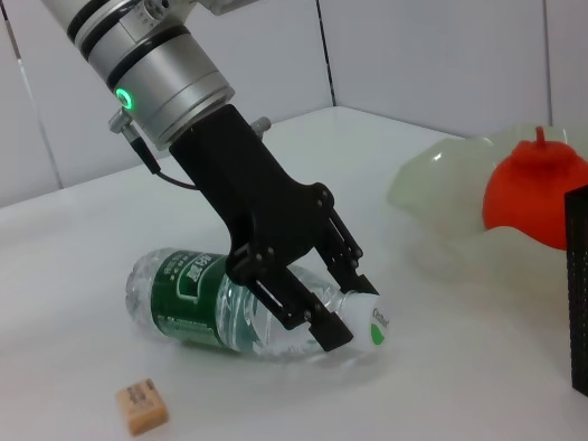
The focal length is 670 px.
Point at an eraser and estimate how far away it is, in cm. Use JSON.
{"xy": [141, 404], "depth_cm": 39.4}
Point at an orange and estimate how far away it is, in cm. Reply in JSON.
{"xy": [538, 188], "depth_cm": 48.1}
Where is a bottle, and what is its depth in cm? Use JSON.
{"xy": [205, 297], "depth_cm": 42.3}
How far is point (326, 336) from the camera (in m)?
0.379
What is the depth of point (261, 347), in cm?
41.6
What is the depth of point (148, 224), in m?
0.693
